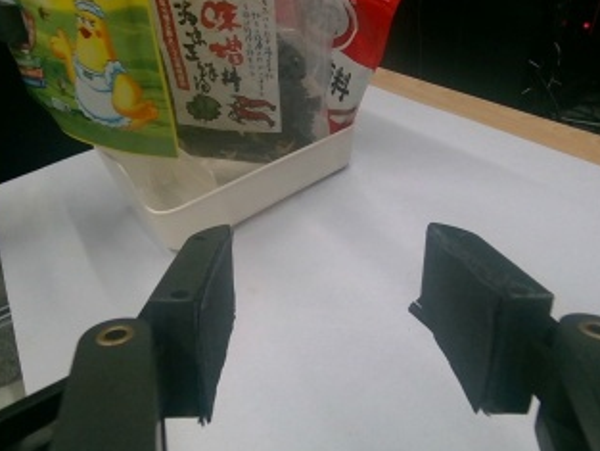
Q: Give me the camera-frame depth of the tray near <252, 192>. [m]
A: Around 0.367 metres.
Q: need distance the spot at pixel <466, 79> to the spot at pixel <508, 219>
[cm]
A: Approximately 137.8 centimetres.
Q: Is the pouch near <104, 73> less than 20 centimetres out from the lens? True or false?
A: False.
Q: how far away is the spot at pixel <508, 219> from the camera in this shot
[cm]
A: It's roughly 35.4 centimetres from the lens.
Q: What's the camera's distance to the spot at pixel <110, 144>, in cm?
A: Looks like 29.7 centimetres.
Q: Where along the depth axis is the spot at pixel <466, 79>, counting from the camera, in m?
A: 1.545 metres.
